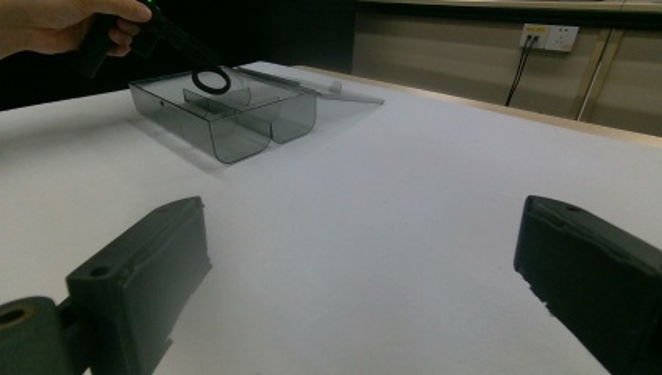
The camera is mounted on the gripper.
Is the spot at pixel (x=372, y=88) or is the spot at pixel (x=322, y=147) the farther one from the camera?
Answer: spot at pixel (x=372, y=88)
For the box seen at (x=234, y=117) and the wall socket seen at (x=548, y=36), which is farther from the camera?
Answer: wall socket
Is the spot at pixel (x=416, y=105) or is the spot at pixel (x=220, y=167) the farther one from the camera?
Answer: spot at pixel (x=416, y=105)
What's the distance from my viewpoint to the spot at pixel (x=330, y=85), in mm?
Answer: 522
What depth does the camera see the spot at pixel (x=52, y=178) at, in mm?
Answer: 287
